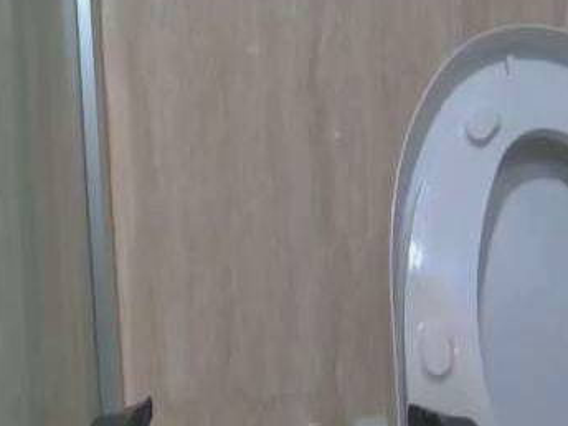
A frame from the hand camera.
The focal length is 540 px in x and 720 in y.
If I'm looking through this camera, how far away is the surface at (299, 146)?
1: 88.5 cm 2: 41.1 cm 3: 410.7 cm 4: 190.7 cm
1
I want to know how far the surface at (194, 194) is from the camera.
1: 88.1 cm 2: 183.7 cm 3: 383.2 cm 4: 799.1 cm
1
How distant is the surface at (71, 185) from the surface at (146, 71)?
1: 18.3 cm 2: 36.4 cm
1
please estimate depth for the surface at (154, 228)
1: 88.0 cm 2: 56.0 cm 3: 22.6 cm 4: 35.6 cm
1
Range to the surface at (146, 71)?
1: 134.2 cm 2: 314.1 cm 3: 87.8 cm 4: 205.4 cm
3
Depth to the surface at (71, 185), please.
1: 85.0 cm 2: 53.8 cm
1
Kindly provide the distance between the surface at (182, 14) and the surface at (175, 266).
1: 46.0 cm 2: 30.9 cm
2
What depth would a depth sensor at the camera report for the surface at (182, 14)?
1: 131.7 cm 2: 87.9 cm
2
